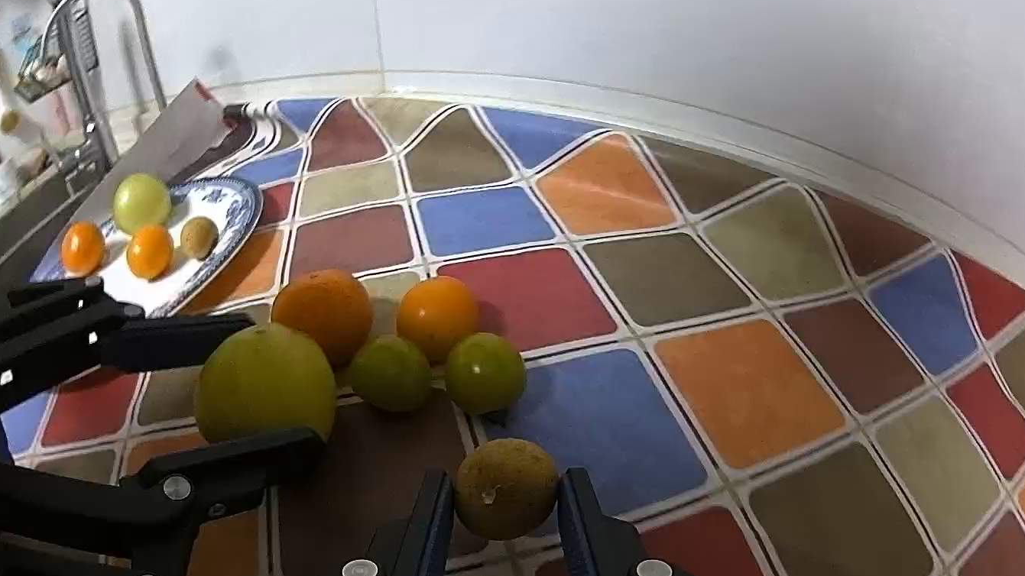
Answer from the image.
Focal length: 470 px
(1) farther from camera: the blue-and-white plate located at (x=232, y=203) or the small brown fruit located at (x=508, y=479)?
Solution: blue-and-white plate
